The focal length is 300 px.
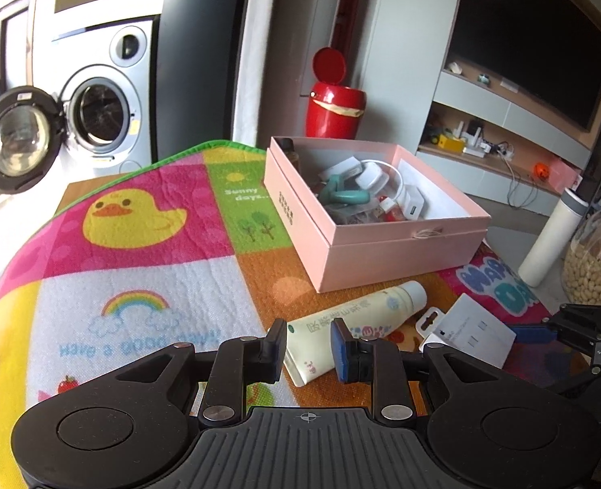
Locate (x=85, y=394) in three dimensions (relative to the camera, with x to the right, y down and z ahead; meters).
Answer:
(-0.055, 0.037, 0.055)

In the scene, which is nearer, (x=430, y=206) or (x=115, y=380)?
(x=115, y=380)

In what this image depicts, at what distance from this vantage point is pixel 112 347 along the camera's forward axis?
0.177 m

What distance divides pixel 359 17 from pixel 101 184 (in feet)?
5.601

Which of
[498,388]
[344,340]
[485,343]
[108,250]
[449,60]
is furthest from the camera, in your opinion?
[449,60]

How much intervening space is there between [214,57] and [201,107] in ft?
0.729

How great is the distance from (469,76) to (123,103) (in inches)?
77.30

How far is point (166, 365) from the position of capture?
3.09 inches

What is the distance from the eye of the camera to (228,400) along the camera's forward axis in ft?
0.206

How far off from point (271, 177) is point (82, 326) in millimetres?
264

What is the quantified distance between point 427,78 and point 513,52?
2.511 feet

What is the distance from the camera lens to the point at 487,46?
4.328 feet

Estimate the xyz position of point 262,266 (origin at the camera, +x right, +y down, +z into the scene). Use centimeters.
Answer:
(-3.4, 2.0, 27.4)

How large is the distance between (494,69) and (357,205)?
6.375ft

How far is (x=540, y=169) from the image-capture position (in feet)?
6.496

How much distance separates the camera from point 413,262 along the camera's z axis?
276 millimetres

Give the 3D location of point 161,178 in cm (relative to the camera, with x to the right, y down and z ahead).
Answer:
(-18.8, -9.0, 37.1)

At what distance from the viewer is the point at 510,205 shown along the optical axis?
1948mm

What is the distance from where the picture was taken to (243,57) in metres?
1.012

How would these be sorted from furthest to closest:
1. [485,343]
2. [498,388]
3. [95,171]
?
1. [95,171]
2. [485,343]
3. [498,388]

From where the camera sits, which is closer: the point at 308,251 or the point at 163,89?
the point at 308,251

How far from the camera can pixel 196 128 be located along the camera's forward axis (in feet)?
3.888

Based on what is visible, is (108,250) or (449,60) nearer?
(108,250)
